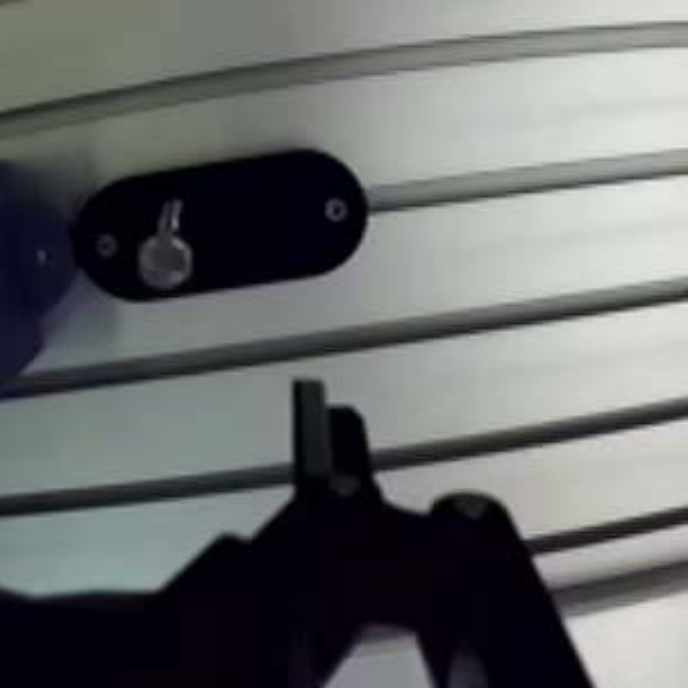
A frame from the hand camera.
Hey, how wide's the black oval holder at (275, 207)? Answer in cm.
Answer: about 4.4 centimetres
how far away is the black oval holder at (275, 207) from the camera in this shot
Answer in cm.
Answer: about 30.3 centimetres
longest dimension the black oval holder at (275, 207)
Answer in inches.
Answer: about 4.2 inches
